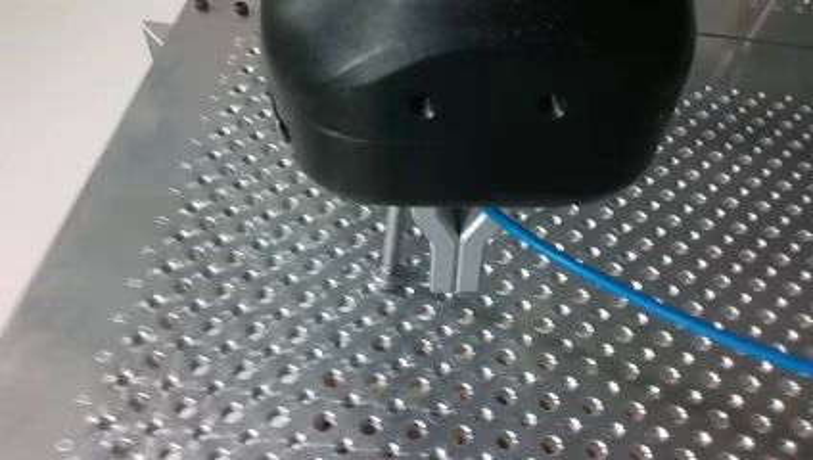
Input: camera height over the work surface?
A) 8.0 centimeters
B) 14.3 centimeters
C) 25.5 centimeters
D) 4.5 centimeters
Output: C
